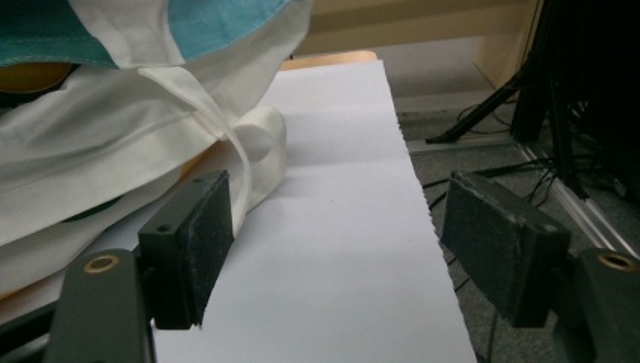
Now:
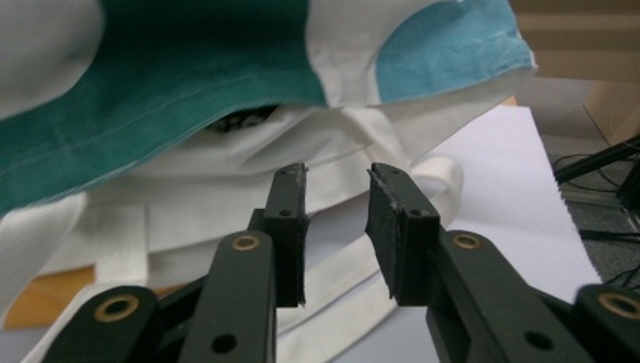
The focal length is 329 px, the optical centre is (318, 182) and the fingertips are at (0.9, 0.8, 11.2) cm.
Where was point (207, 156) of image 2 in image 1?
out of view
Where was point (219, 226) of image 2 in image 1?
[29, 222]
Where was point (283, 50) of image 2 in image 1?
[46, 20]
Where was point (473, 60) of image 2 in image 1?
[257, 2]
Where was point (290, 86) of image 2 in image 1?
[56, 50]
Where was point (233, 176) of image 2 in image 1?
[29, 163]
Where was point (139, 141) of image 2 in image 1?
out of view
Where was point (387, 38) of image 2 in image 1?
out of view
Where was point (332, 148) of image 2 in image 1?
[151, 119]
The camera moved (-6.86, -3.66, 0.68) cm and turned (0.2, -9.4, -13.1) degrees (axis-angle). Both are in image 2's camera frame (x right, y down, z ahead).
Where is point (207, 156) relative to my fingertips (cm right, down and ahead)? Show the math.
Same point in image 1: out of view, so can't triangulate
Estimated depth ≈ 17.1 cm
Right of the camera = (x − centre x) × depth / focal length = (207 − 318) × 17.1 / 329 = -5.8 cm
Down from the camera = (y − centre y) × depth / focal length = (156 − 182) × 17.1 / 329 = -1.4 cm
Offset = (right, down, depth) − fingertips = (-5.8, -1.4, 17.1) − (0.9, 0.8, 11.2) = (-6.7, -2.2, 5.9) cm
Between the fingers? no
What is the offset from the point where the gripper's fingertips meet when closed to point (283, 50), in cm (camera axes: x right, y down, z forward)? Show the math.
Same point in image 1: (46, 20)
Lens distortion: small
Without the rotation = (46, 20) rotated by (-0.2, 9.4, 13.1) degrees = (164, -8)
Parallax in x = 164 − 283 = -119 px
Pixels from centre = 164 − 318 = -154 px
Depth = (focal length × move right − pixels from centre × move ahead) / parallax = (329 × (-6.86) − (-154) × 0.68) / (-119) = (-2256.94 − (-104.72)) / (-119) = -2152.22 / (-119) = 18.1 cm
Right of the camera = (x − centre x) × depth / focal length = (283 − 318) × 18.1 / 329 = -1.9 cm
Down from the camera = (y − centre y) × depth / focal length = (50 − 182) × 18.1 / 329 = -7.3 cm
Offset = (right, down, depth) − fingertips = (-1.9, -7.3, 18.1) − (0.9, 0.8, 11.2) = (-2.8, -8.1, 6.9) cm
Between the fingers? no
